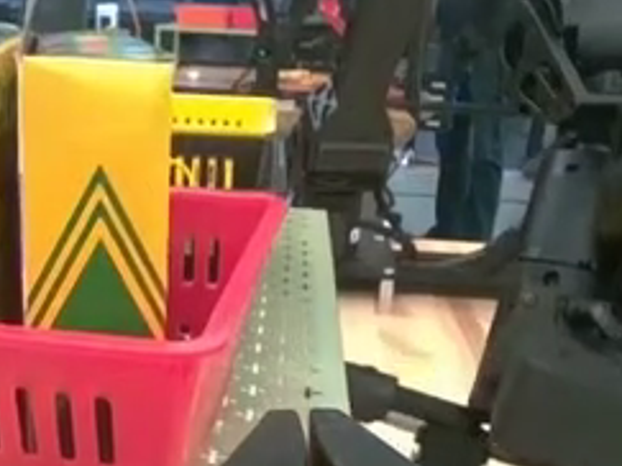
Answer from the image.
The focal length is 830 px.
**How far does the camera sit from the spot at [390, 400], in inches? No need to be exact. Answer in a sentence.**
From the viewpoint of this photo, the spot at [390, 400] is 13 inches away.

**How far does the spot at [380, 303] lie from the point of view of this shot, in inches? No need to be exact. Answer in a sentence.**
The range from the camera to the spot at [380, 303] is 29 inches.

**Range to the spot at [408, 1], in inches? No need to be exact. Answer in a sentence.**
The spot at [408, 1] is at a depth of 24 inches.

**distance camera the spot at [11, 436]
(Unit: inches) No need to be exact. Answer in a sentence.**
The depth of the spot at [11, 436] is 6 inches.

